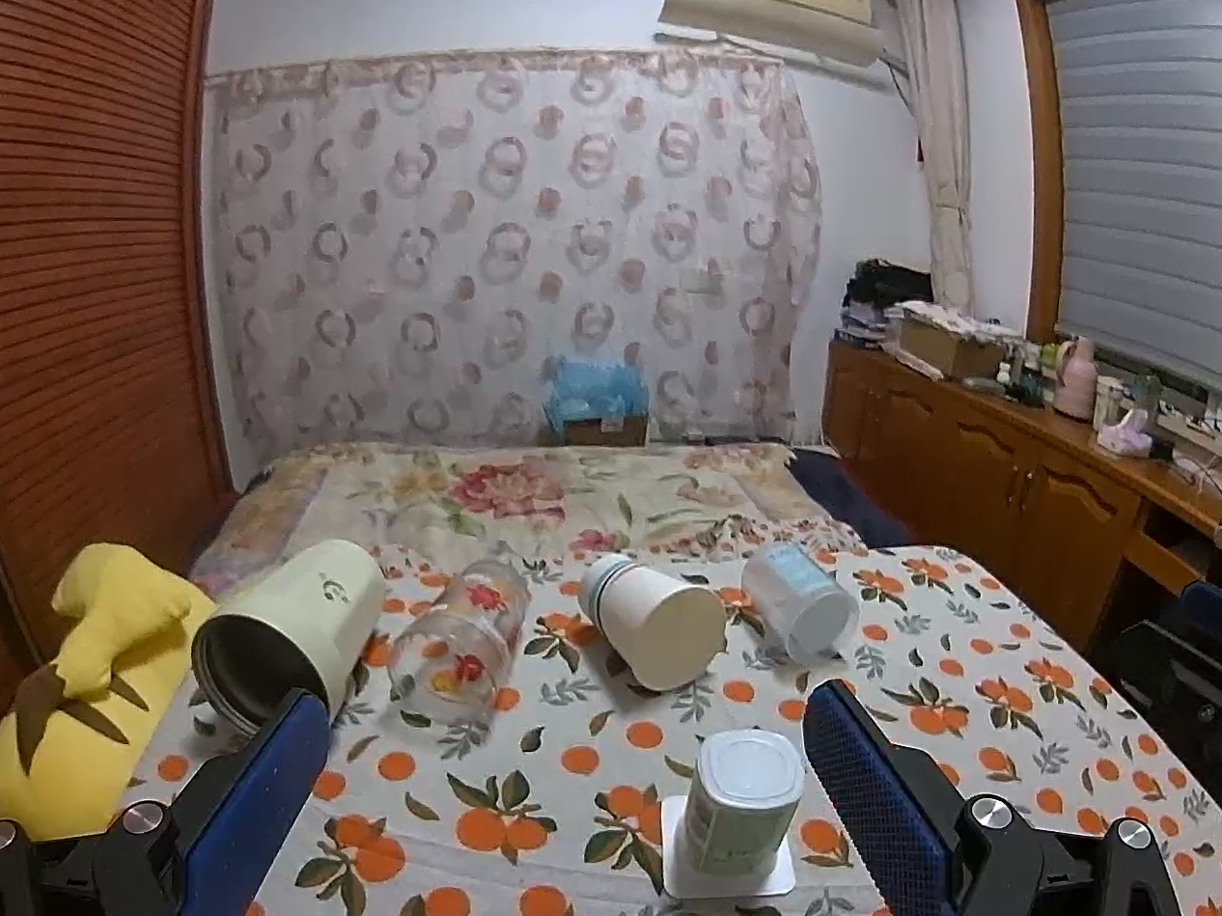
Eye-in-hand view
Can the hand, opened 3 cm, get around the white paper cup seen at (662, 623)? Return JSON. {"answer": false}
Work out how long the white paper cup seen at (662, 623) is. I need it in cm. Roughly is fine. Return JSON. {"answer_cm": 10}
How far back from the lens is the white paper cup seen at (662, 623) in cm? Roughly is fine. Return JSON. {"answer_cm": 34}
